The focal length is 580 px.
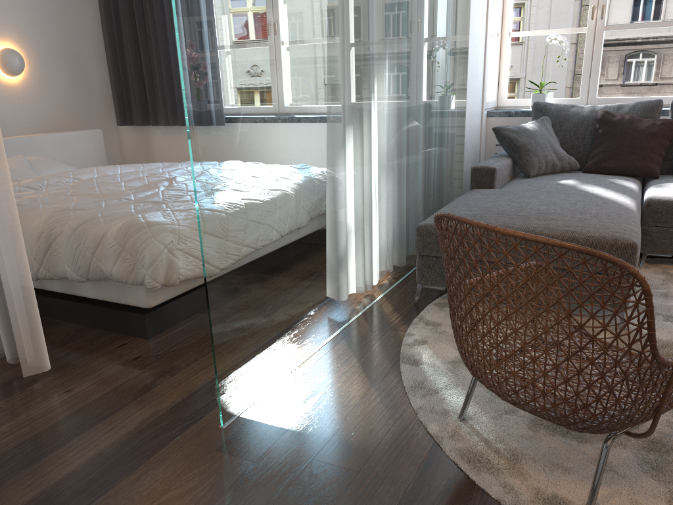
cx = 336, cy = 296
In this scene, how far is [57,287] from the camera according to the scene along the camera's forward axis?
276 cm

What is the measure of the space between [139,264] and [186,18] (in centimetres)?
116

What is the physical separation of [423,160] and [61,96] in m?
3.33

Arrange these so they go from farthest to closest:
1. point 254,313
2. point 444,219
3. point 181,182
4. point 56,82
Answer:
point 56,82
point 181,182
point 254,313
point 444,219

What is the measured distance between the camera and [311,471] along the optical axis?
66.0 inches

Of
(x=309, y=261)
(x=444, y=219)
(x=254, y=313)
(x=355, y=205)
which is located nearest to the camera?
(x=444, y=219)

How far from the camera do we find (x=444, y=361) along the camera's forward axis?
2.28 m

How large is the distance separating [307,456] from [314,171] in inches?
42.2

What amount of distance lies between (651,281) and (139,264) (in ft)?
8.45

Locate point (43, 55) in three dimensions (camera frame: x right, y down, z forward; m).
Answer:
(-2.37, -1.94, 4.70)

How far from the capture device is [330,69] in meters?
2.24

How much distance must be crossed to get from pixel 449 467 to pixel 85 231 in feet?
5.89

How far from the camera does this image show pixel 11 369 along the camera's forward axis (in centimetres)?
236

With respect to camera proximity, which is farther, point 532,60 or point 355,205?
point 532,60

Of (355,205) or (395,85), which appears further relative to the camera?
(395,85)

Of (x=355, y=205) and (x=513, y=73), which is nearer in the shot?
(x=355, y=205)

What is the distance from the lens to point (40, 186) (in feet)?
10.6

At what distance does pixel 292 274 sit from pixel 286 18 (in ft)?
2.87

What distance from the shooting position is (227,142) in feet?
5.69

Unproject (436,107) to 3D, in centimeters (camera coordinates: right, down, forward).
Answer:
(59, -111, 343)

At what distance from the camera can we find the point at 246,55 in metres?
1.76

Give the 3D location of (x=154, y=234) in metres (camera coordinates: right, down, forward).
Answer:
(-0.76, -0.26, 2.43)

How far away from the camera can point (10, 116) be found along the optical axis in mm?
4514
